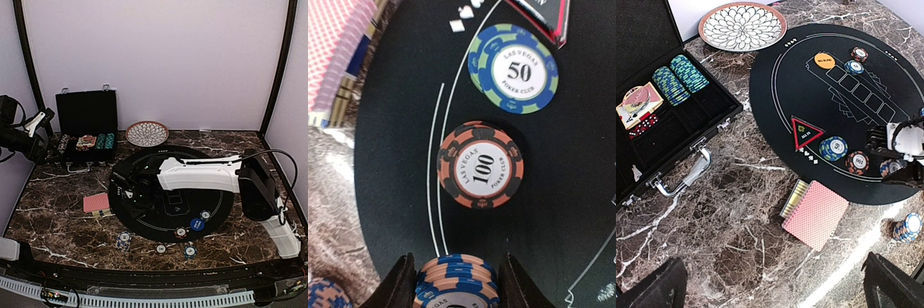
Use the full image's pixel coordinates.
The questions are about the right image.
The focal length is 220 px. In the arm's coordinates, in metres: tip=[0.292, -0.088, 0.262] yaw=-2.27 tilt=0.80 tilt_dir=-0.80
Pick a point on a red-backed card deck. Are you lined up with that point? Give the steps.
Red-backed card deck: at (817, 214)
Going straight down, the gripper lands at: (758, 248)
Offset right in the image ≈ 0.086 m
Offset up in the image ≈ 0.050 m
Image right, in the arm's axes = (cos(yaw), sin(yaw)) = (cos(-2.27), sin(-2.27)) = (-0.644, -0.765)
Image up, in the arm's axes = (-sin(yaw), cos(yaw)) = (0.765, -0.644)
Move = offset right × image right + offset up × image up = 0.086 × (-0.644, -0.765) + 0.050 × (0.765, -0.644) = (-0.017, -0.098) m
New position = tip + move = (0.292, -0.088) + (-0.017, -0.098) = (0.275, -0.186) m
Length of the move = √((-0.017)² + (-0.098)²) = 0.099 m
Lined up (within 0.02 m)? 0.099 ≥ 0.02, so no
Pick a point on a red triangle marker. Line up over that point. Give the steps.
Red triangle marker: at (806, 133)
Going straight down, the gripper lands at: (758, 248)
Offset right in the image ≈ 0.084 m
Offset up in the image ≈ 0.195 m
Image right, in the arm's axes = (cos(yaw), sin(yaw)) = (cos(-2.27), sin(-2.27)) = (-0.644, -0.765)
Image up, in the arm's axes = (-sin(yaw), cos(yaw)) = (0.765, -0.644)
Move = offset right × image right + offset up × image up = 0.084 × (-0.644, -0.765) + 0.195 × (0.765, -0.644) = (0.095, -0.190) m
New position = tip + move = (0.292, -0.088) + (0.095, -0.190) = (0.387, -0.278) m
Length of the move = √(0.095² + (-0.190)²) = 0.212 m
Lined up before the move (within 0.02 m)? 0.212 ≥ 0.02, so no
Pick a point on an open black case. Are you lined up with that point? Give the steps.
Open black case: at (641, 122)
Going straight down, the gripper lands at: (758, 248)
Offset right in the image ≈ -0.221 m
Offset up in the image ≈ 0.207 m
Image right, in the arm's axes = (cos(yaw), sin(yaw)) = (cos(-2.27), sin(-2.27)) = (-0.644, -0.765)
Image up, in the arm's axes = (-sin(yaw), cos(yaw)) = (0.765, -0.644)
Move = offset right × image right + offset up × image up = -0.221 × (-0.644, -0.765) + 0.207 × (0.765, -0.644) = (0.301, 0.036) m
New position = tip + move = (0.292, -0.088) + (0.301, 0.036) = (0.593, -0.052) m
Length of the move = √(0.301² + 0.036²) = 0.303 m
Lined up (within 0.02 m)? 0.303 ≥ 0.02, so no
